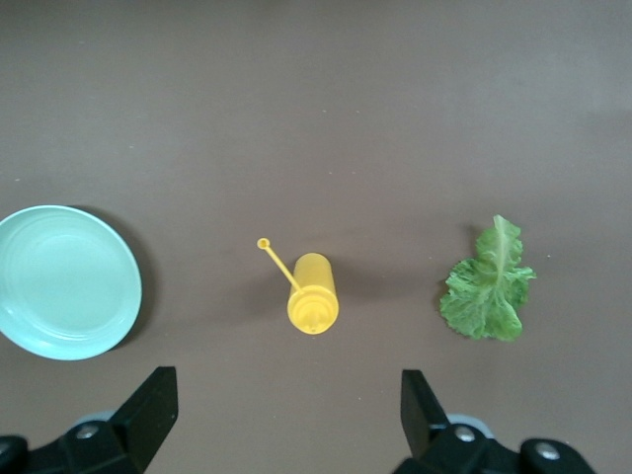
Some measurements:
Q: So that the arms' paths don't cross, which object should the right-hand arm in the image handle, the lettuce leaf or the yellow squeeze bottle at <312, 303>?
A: the lettuce leaf
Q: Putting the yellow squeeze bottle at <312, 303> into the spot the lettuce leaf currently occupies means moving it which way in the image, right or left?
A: right
